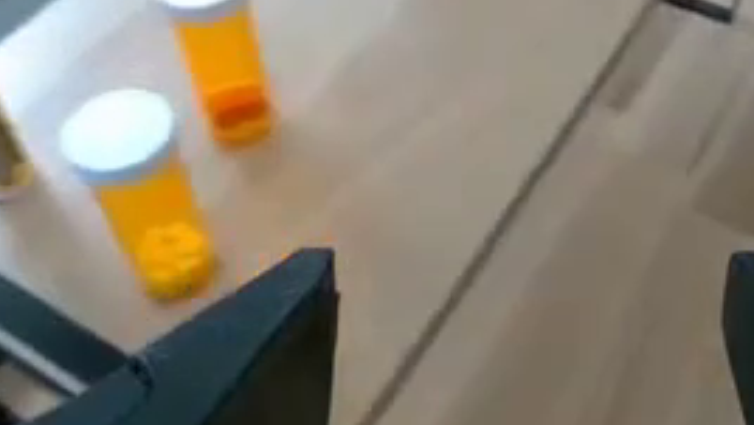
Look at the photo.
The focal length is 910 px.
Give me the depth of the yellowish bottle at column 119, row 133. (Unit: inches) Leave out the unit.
8.6
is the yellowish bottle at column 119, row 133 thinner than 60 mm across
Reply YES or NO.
YES.
